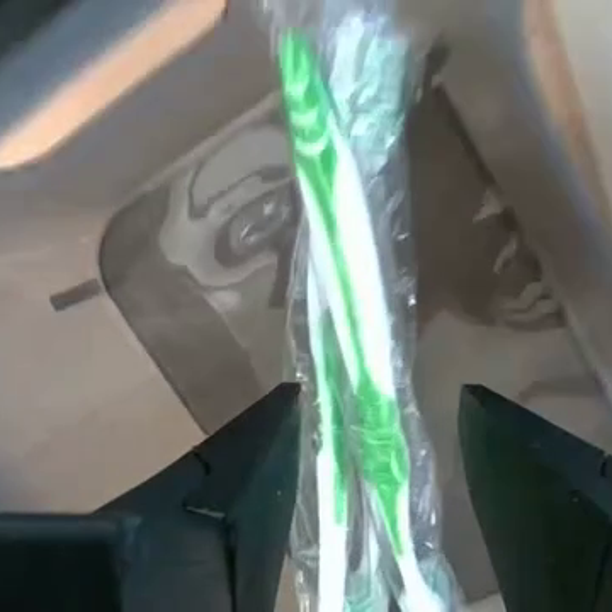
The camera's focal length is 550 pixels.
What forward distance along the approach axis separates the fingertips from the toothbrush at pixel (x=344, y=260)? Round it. approx. 2 cm
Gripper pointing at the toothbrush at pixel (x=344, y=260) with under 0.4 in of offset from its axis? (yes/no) no
